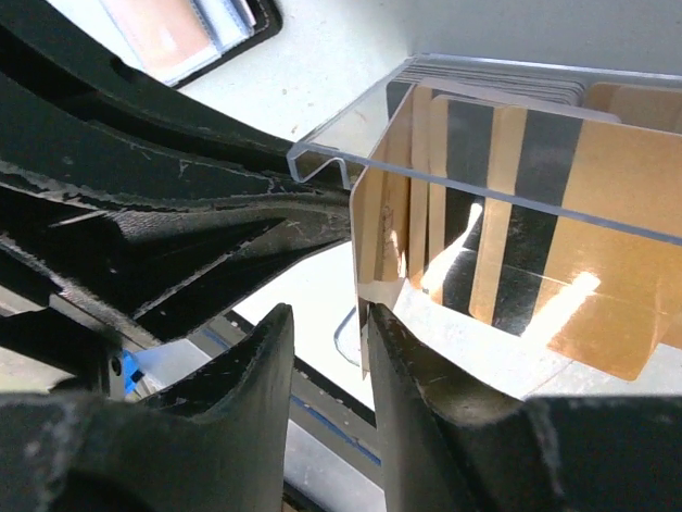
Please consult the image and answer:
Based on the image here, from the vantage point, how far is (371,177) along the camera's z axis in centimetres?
12.7

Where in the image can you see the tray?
[541,205]

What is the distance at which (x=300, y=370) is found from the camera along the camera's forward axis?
0.40 meters

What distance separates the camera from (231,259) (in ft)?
0.48

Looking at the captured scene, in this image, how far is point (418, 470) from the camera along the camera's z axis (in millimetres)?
63

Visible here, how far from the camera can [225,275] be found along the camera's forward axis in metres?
0.15

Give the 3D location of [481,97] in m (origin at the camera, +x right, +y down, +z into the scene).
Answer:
(0.037, -0.042, 0.125)

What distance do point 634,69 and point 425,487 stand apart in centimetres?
11.7

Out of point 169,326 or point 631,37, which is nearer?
point 631,37

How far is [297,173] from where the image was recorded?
0.414ft

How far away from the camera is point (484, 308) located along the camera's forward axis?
166 mm

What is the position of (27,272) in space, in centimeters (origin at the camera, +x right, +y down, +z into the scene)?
(-6.4, 0.3, 9.3)

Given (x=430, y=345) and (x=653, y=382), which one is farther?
(x=430, y=345)

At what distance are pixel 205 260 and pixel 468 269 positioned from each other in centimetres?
8.6

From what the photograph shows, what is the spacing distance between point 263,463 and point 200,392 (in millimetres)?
17

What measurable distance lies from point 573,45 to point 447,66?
35mm

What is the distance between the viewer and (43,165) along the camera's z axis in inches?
3.08

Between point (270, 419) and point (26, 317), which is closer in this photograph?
point (270, 419)
